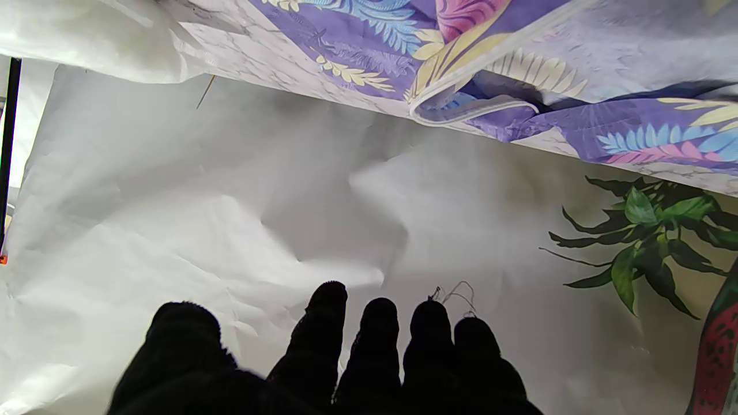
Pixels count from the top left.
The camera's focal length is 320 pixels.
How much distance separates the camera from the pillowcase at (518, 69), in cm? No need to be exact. 24
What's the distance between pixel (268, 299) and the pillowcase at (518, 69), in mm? 725
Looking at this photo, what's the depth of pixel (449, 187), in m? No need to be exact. 0.71
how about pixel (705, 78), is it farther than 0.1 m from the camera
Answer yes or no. yes
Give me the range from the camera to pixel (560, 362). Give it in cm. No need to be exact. 62
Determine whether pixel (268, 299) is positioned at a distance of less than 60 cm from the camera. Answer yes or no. no
